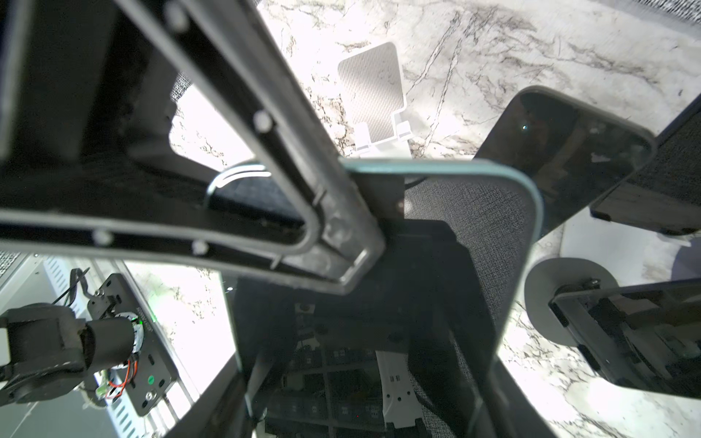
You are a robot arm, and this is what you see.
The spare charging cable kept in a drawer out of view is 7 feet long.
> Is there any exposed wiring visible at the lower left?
Yes, thin coloured wires show on the black mechanism there.
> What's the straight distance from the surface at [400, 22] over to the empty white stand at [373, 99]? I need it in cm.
20.7
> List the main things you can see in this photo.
A dark gripper part, dark phone-like devices, a white stand, a grey round-based stand, a marble-patterned surface and some wired machinery.
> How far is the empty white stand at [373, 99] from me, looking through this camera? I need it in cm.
26.4
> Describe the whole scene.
A dark mechanical gripper reaches over a white surface with grey marble veining. Phone-like devices and stands sit on the surface, and a dark glossy panel with rounded corners fills much of the middle. At the lower left there is a black mechanism with exposed wires.
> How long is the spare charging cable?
7 feet
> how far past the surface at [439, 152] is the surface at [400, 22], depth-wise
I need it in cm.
5.9
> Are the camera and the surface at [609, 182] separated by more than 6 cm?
Yes.
